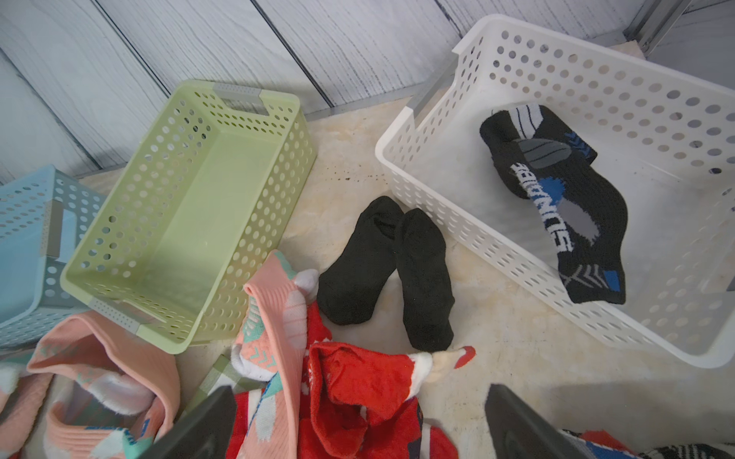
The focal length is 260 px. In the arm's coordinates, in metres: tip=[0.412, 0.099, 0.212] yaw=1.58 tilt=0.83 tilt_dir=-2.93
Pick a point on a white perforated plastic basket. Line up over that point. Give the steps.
White perforated plastic basket: pixel (433, 203)
Spot straight below the gripper: (394, 365)
Gap right in the image ~ 0.041 m
Gap up in the image ~ 0.139 m
Image right, in the arm's axes = (cos(yaw), sin(yaw)) = (cos(1.58), sin(1.58)) = (-0.009, 1.000)
Image up, in the arm's axes = (-sin(yaw), cos(yaw)) = (-1.000, -0.009)
Move = gap right * image right + gap up * image up = 0.041 * (-0.009, 1.000) + 0.139 * (-1.000, -0.009) = (-0.139, 0.040) m
Goal = tip + move = (0.412, 0.099) + (-0.139, 0.040) = (0.273, 0.139) m
Length of the move = sqrt((-0.139)**2 + 0.040**2) = 0.145 m
Lined up before the move (within 0.02 m)? 0.145 >= 0.02, so no
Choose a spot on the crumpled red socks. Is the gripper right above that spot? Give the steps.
Crumpled red socks: pixel (358, 381)
Spot straight below the gripper: (394, 365)
Gap right in the image ~ -0.030 m
Gap up in the image ~ -0.012 m
Image right, in the arm's axes = (cos(yaw), sin(yaw)) = (cos(1.58), sin(1.58)) = (-0.009, 1.000)
Image up, in the arm's axes = (-sin(yaw), cos(yaw)) = (-1.000, -0.009)
Move = gap right * image right + gap up * image up = -0.030 * (-0.009, 1.000) + (-0.012) * (-1.000, -0.009) = (0.012, -0.030) m
Goal = tip + move = (0.412, 0.099) + (0.012, -0.030) = (0.424, 0.069) m
Length of the move = sqrt(0.012**2 + (-0.030)**2) = 0.032 m
Lined up (within 0.02 m)? 0.032 >= 0.02, so no
